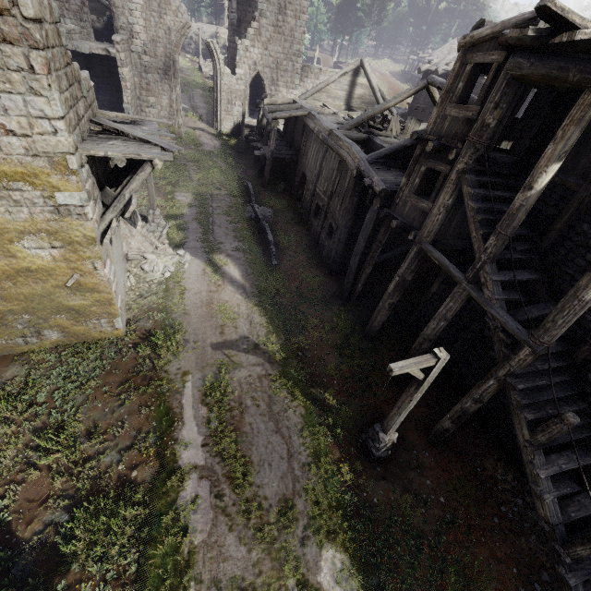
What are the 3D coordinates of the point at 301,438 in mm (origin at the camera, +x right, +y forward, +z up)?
(192, 9445, -4560)

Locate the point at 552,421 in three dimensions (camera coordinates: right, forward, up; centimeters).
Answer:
(585, 672, -287)

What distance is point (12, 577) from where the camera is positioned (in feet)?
21.1

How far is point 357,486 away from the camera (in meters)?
8.80

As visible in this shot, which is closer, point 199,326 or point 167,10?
point 199,326

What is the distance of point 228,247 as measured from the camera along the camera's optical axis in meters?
16.2

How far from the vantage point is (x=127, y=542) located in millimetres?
7152

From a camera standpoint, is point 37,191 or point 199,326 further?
point 199,326

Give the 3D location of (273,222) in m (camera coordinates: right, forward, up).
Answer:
(-1.42, 19.38, 4.81)

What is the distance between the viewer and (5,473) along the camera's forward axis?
7.83 metres

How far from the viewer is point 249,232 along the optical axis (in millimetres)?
17922

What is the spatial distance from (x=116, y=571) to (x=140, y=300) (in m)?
8.83

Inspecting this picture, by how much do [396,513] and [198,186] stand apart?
20.8m

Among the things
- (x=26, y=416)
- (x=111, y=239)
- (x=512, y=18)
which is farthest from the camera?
(x=111, y=239)

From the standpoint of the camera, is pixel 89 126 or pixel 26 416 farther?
pixel 89 126

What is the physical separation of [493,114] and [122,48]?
24.6 metres

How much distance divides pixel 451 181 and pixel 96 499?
43.3 feet

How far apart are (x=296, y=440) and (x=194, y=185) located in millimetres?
18272

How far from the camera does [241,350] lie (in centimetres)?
1155

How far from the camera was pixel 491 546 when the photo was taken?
8.14 meters

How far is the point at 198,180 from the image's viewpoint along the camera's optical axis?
69.8 ft

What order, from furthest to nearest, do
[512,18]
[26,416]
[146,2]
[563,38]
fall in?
[146,2] > [26,416] > [512,18] > [563,38]

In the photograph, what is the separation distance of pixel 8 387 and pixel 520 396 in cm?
1455
